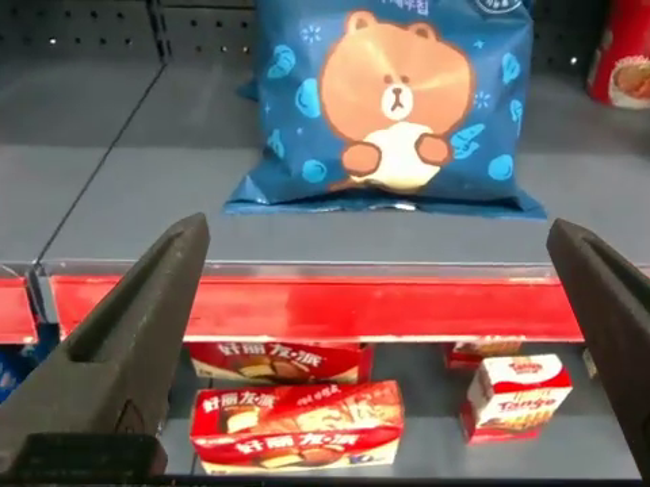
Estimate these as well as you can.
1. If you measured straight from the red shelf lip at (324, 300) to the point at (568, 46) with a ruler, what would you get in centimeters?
41.8
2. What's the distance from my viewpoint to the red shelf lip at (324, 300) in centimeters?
26.1
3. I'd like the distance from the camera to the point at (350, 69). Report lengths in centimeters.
24.8
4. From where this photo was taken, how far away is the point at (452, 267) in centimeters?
25.6
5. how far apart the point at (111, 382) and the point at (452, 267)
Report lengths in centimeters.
21.5
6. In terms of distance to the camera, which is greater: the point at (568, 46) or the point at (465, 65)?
point at (568, 46)
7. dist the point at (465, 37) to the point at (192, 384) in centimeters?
58.5
